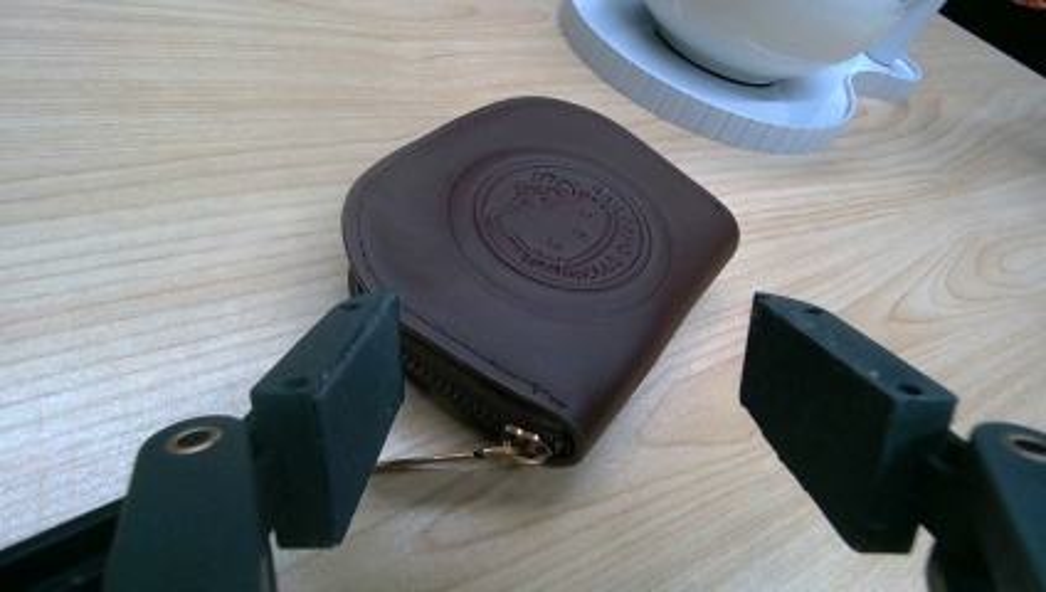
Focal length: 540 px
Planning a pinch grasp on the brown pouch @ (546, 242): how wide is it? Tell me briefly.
8.6 centimetres or so.

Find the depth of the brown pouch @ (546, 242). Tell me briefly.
13.8 centimetres, roughly.

